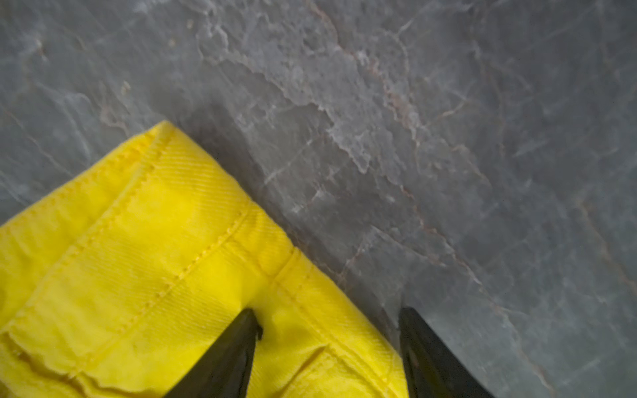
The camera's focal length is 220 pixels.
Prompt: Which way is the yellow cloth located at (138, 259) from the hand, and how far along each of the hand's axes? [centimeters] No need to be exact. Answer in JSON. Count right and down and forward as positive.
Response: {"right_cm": -7, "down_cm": -3, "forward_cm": 0}

